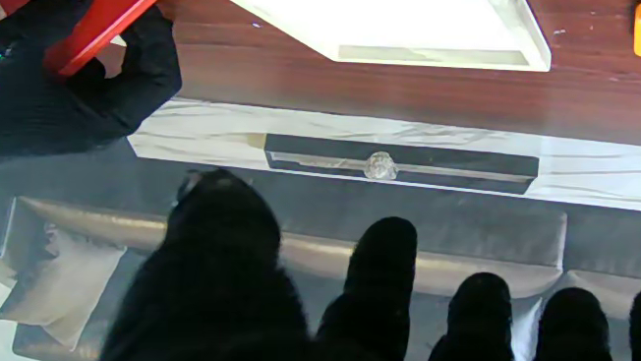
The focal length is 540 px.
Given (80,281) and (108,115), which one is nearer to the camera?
(108,115)

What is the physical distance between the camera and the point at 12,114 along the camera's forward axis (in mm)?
323

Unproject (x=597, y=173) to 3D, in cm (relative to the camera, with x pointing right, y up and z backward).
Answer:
(32.5, 0.9, -58.4)

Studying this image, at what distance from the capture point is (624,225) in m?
0.582

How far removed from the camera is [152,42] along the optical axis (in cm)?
36.4

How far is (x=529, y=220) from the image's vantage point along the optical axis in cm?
62.9

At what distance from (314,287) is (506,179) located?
294 millimetres

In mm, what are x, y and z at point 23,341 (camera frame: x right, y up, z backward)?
(-396, -221, -813)

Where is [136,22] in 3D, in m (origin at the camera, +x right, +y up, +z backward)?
(-0.108, 0.096, -0.355)

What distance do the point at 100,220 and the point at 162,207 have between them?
85 millimetres

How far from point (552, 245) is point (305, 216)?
33.1 centimetres

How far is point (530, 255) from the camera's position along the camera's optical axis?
623 millimetres

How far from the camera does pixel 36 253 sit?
0.822 m

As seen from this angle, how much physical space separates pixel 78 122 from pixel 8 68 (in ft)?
0.139

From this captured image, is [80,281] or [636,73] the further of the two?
[80,281]

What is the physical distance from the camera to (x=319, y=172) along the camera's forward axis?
74.8cm

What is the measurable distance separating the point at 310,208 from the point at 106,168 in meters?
0.292

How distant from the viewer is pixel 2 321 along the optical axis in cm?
82.4

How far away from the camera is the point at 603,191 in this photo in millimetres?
579

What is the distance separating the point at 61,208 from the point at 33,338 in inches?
7.11
